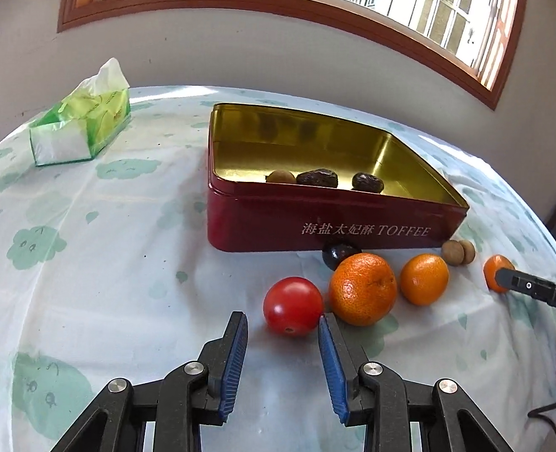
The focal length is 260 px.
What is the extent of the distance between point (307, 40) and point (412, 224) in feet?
2.08

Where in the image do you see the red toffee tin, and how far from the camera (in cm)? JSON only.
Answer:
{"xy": [321, 223], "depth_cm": 16.7}

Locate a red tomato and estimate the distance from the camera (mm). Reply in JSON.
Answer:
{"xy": [293, 305], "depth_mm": 115}

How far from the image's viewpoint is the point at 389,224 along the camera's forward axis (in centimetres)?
18.2

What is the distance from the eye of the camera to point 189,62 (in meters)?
0.57

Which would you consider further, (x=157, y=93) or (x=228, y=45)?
(x=228, y=45)

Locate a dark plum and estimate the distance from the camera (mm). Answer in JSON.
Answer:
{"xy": [338, 253], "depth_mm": 162}

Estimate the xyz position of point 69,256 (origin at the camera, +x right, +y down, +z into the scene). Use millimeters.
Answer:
(-142, 16, 133)

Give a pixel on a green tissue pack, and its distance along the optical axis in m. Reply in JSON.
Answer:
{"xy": [82, 131], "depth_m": 0.203}

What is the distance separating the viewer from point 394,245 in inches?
7.87

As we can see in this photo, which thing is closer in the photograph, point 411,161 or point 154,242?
point 154,242

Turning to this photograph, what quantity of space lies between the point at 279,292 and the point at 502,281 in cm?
22.0

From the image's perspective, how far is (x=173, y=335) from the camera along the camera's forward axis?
0.375ft

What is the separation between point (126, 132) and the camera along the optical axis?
0.950 ft

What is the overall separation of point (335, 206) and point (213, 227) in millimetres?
78

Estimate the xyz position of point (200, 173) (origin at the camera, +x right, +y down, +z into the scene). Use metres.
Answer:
(-0.072, -0.050, 0.233)

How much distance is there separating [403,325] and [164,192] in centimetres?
20.7

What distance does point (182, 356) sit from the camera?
10.7cm

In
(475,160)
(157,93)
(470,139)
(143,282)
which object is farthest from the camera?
(470,139)

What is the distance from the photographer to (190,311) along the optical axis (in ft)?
0.42

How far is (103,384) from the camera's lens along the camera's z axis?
0.08 meters
